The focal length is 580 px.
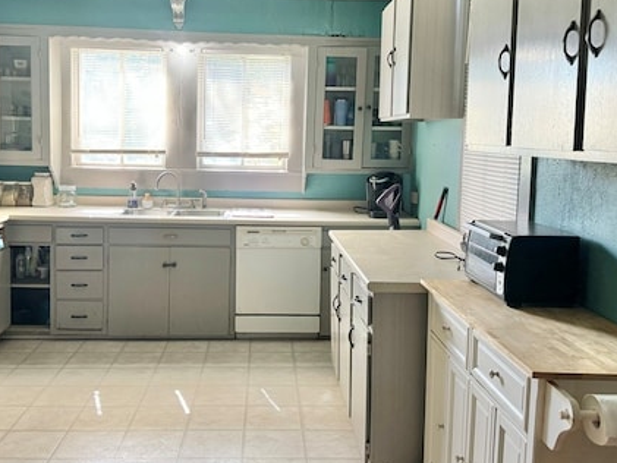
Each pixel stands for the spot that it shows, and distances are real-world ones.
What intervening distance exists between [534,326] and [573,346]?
0.18 meters

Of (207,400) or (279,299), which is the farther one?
(279,299)

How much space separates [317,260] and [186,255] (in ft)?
3.10

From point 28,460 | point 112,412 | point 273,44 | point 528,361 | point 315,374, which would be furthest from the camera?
point 273,44

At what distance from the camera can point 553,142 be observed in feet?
5.65

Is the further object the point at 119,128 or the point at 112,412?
the point at 119,128

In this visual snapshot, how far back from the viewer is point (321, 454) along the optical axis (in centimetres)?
283

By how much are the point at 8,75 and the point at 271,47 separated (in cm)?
206

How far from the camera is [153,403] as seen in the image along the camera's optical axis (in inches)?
129

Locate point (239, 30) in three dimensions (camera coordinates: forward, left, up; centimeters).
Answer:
(442, 54, 159)

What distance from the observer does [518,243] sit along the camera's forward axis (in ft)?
6.41

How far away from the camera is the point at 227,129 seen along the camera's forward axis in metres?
4.58

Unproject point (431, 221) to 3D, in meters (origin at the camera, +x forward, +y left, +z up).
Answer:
(3.74, -0.78, 0.07)

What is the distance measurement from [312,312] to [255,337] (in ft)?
1.51

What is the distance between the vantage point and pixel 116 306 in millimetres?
4165

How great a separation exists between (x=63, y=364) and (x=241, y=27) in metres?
2.78

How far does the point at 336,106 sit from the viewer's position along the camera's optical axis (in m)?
4.48

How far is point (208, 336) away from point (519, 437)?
2.98 m

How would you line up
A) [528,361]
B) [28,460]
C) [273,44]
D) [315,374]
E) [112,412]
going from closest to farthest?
[528,361] → [28,460] → [112,412] → [315,374] → [273,44]

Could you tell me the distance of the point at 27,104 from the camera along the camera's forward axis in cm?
434

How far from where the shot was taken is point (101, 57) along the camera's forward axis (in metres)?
4.42

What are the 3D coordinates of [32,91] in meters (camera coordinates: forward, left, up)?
(4.29, 2.13, 1.08)

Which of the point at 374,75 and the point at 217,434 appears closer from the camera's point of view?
the point at 217,434
